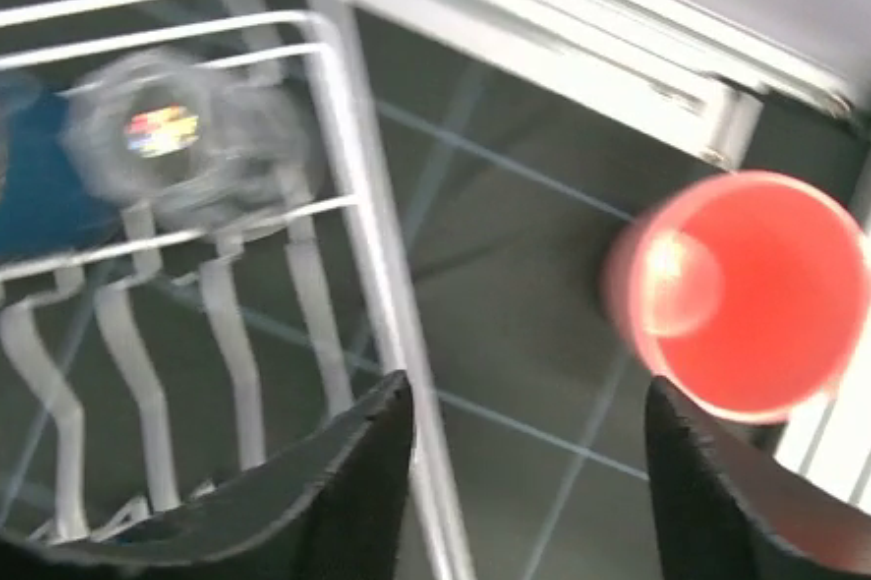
[INFO] end effector to the dish rack at (325, 52) axial: 20.8 centimetres
[INFO] the dish rack at (325, 52) offset left or right: 9.0 centimetres left
